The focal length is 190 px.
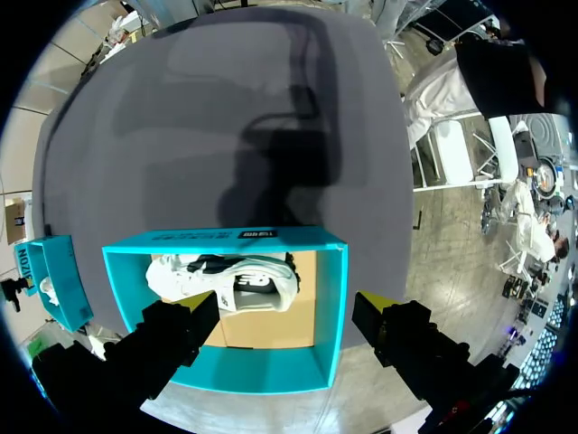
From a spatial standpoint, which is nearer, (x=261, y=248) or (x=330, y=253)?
(x=261, y=248)

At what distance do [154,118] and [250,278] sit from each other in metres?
0.401

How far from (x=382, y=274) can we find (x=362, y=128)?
32.3 cm

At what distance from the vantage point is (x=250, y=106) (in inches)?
12.69

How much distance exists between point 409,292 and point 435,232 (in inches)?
21.77

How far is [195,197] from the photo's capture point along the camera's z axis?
0.335 meters

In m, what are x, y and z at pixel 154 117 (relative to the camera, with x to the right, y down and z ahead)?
(-0.297, -0.231, 0.304)

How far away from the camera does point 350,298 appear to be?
388mm

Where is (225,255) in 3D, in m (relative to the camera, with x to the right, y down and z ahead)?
(-0.102, 0.056, 0.297)

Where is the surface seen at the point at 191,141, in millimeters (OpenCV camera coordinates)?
(-190, -158, 321)

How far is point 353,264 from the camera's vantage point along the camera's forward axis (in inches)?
14.86

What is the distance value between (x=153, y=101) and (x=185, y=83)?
3.46 inches

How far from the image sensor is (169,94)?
0.300m

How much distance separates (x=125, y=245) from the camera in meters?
0.209

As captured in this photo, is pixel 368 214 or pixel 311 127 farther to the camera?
pixel 368 214

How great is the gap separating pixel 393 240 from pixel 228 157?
0.384 m

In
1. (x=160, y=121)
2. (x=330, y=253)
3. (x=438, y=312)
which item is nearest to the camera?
(x=330, y=253)

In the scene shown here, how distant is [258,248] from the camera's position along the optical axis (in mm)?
214

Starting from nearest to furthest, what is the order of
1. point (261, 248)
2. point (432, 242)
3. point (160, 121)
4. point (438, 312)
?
point (261, 248) → point (160, 121) → point (432, 242) → point (438, 312)

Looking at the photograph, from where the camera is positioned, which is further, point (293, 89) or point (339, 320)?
point (293, 89)

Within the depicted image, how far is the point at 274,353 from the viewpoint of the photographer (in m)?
0.365

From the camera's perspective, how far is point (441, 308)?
4.548 feet

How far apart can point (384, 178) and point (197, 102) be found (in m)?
0.426
